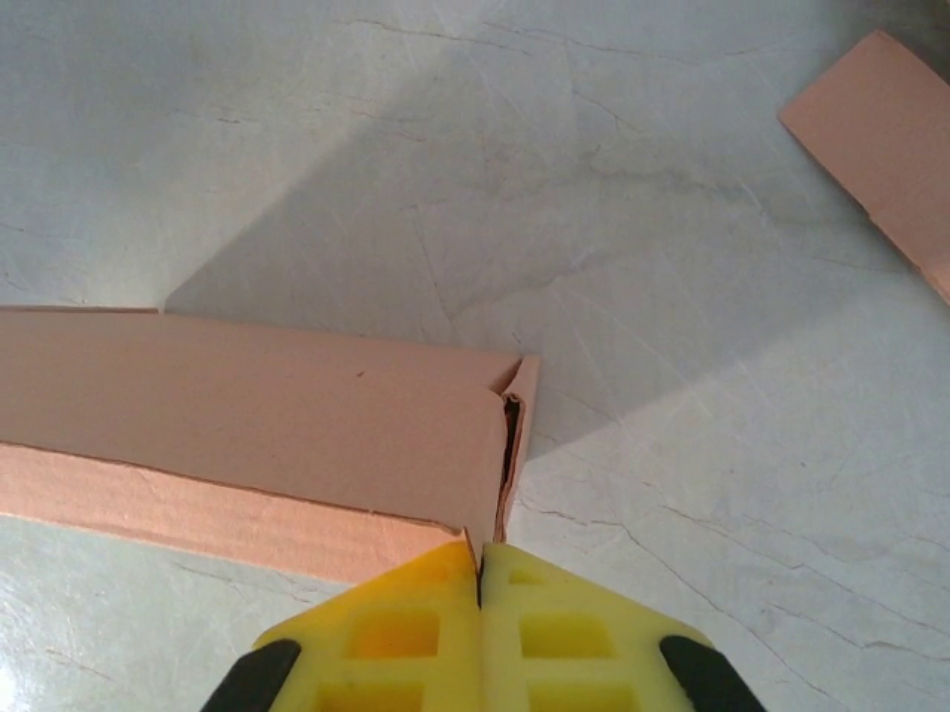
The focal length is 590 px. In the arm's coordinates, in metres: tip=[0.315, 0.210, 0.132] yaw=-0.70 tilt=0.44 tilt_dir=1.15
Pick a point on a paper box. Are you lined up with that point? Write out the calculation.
Paper box: pixel (159, 445)
Where the gripper would land: (519, 443)
Offset right in the picture ~ -0.059 m
Offset up in the picture ~ 0.019 m
Picture right, in the arm's axes = (cos(yaw), sin(yaw)) = (cos(-0.70), sin(-0.70)) = (0.765, -0.644)
Picture up, in the arm's axes = (-sin(yaw), cos(yaw)) = (0.644, 0.765)
Move = offset right * picture right + offset up * picture up = -0.059 * (0.765, -0.644) + 0.019 * (0.644, 0.765) = (-0.033, 0.053) m
Goal = tip + move = (0.315, 0.210) + (-0.033, 0.053) = (0.282, 0.263) m
Distance to move = sqrt((-0.033)**2 + 0.053**2) = 0.062 m
Lined up (within 0.02 m)? 0.062 >= 0.02, so no
